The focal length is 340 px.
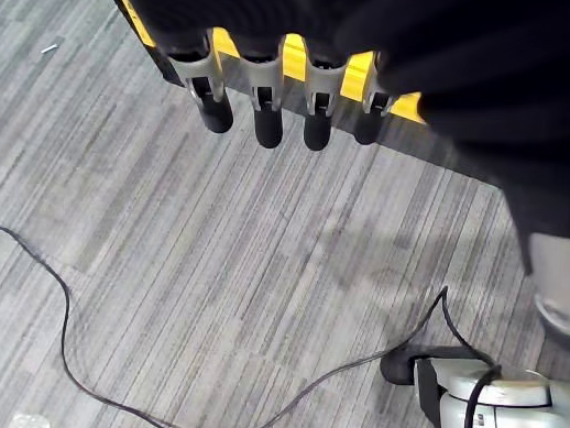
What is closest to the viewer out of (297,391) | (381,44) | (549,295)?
(381,44)

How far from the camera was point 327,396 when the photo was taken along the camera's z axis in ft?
1.838

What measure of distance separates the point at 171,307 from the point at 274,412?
26.7 cm

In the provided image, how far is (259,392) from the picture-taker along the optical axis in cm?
57.7

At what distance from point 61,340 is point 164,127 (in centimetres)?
48.9

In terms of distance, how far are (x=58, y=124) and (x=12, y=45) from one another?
0.317 meters

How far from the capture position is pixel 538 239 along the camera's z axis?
4.50 inches

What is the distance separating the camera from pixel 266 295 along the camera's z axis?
0.635 m

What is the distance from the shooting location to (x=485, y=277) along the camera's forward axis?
0.591 meters

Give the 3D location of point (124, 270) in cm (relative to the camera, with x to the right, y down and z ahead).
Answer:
(-31.7, 11.2, 69.1)

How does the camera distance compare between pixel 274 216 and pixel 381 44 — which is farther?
pixel 274 216

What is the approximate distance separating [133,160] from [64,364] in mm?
434

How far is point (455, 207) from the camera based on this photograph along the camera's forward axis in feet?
2.117

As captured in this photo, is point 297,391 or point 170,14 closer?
point 170,14

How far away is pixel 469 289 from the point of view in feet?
1.930

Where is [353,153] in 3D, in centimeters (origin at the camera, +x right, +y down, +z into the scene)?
(14.3, -12.5, 72.0)

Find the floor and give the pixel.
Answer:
(162,286)

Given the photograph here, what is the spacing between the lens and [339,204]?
68.2 centimetres
